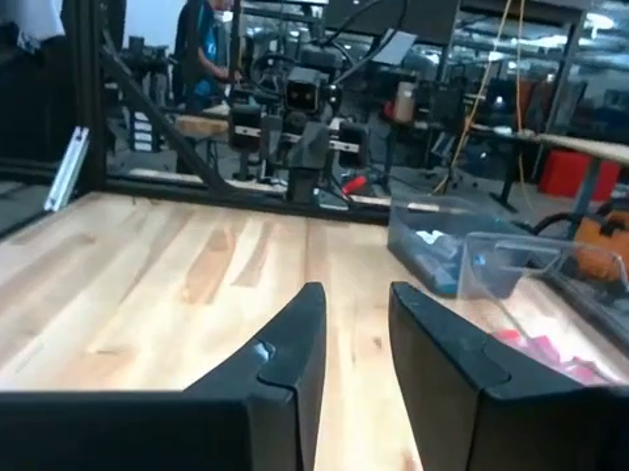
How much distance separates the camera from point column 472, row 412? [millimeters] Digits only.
63
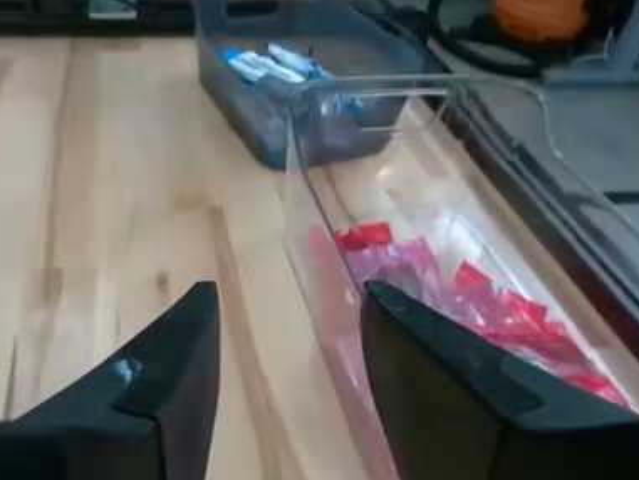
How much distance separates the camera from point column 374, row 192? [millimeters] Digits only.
436
